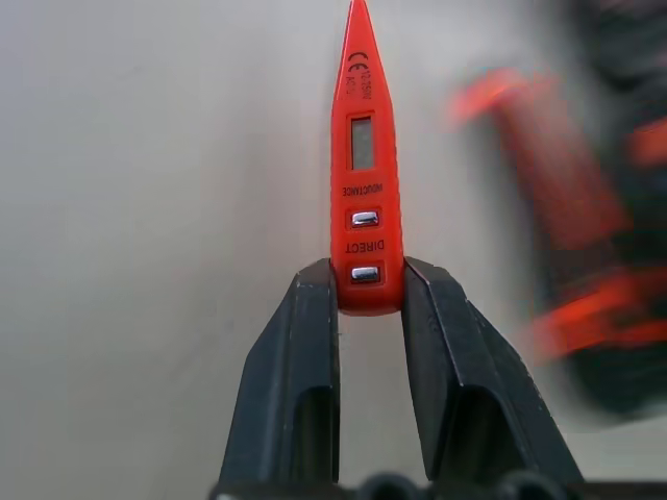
### What's the depth of pixel (336, 150) in this frame? Give it in centimetres. Number only.
10.1

### Where along the depth axis is pixel (443, 388), counting from the camera? Give it in centimetres. Number only.
6.3

### How far does pixel (367, 41) lie from the point of view of this shot? Give it in centimetres. Number only.
10.8

### What's the z-distance of pixel (402, 271) from the camera? Give it in centimetres. Number only.
9.0

